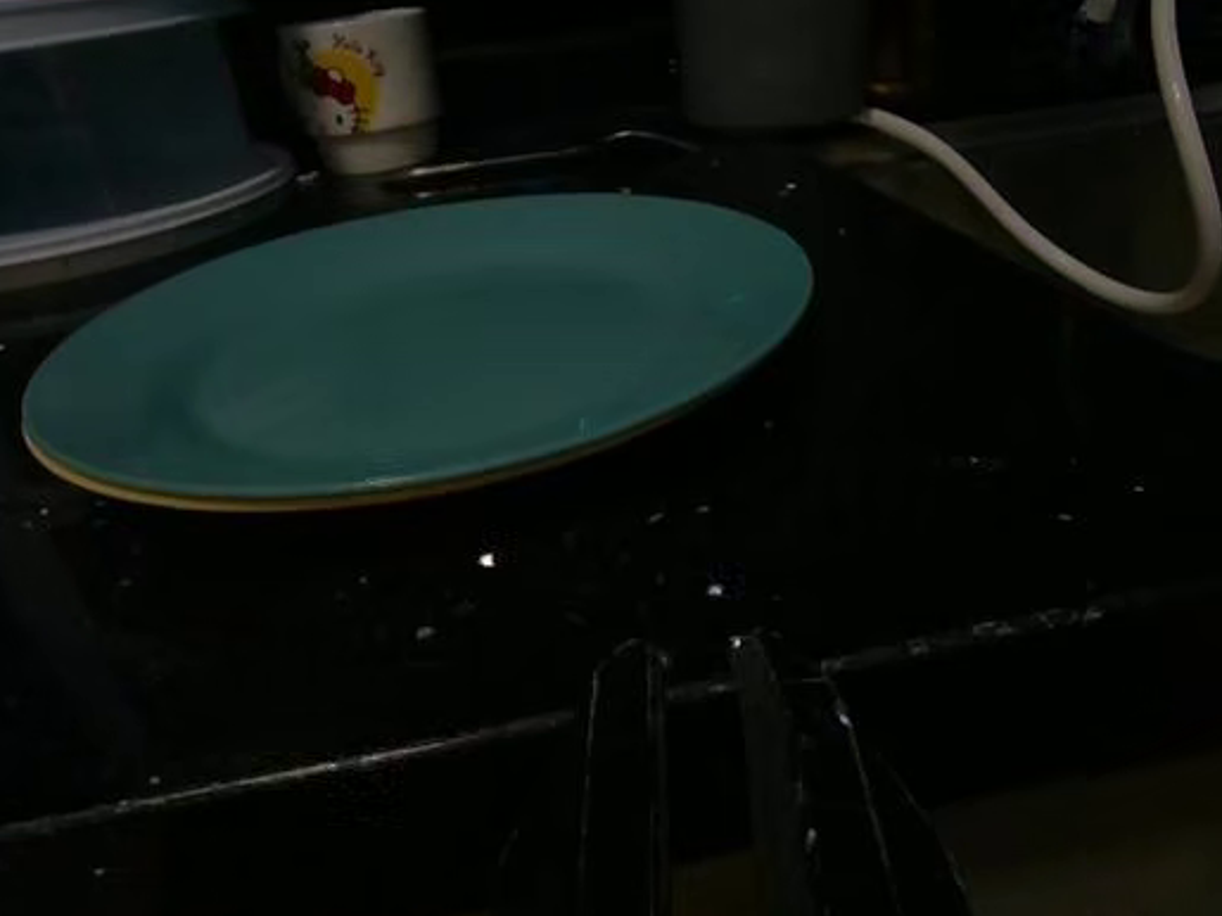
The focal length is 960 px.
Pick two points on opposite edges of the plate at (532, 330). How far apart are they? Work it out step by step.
True span ≈ 20.8 cm
Edge pixels: (21, 429), (811, 277)
Span in the image = √((811 - 21)² + (429 - 277)²) = 804 px
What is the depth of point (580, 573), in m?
0.196
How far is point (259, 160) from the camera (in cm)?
51.8
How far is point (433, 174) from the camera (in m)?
0.527
